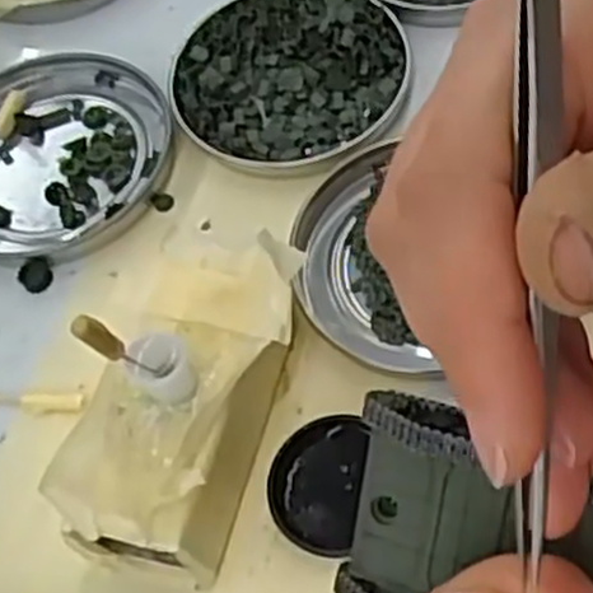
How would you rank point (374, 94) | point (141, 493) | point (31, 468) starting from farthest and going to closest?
1. point (374, 94)
2. point (31, 468)
3. point (141, 493)

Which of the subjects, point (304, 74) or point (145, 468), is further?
point (304, 74)

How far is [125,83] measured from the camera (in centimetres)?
34.2

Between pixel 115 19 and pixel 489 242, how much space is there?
26.1 centimetres

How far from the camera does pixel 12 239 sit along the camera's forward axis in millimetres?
320

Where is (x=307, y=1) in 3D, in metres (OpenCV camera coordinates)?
(0.004, -0.103, 0.336)

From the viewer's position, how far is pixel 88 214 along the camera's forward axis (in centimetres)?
32.2

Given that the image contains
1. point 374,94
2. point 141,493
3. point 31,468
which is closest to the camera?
point 141,493

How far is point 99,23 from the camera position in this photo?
1.185 feet

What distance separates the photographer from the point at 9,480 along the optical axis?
0.28m

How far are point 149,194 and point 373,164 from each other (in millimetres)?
73

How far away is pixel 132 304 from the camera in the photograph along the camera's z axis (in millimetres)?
263

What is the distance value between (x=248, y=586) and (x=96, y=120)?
16.6 cm

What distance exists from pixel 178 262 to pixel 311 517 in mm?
76

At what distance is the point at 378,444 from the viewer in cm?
19.6

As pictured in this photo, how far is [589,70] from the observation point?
143 millimetres

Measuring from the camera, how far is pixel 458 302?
0.14 m

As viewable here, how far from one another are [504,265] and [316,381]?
144 mm

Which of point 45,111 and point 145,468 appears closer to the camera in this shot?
point 145,468

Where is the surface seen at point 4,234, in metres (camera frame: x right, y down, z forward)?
(-0.090, -0.020, 0.321)

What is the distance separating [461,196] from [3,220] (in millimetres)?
221

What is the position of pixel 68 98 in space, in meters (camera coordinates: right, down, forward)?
(-0.077, -0.068, 0.344)
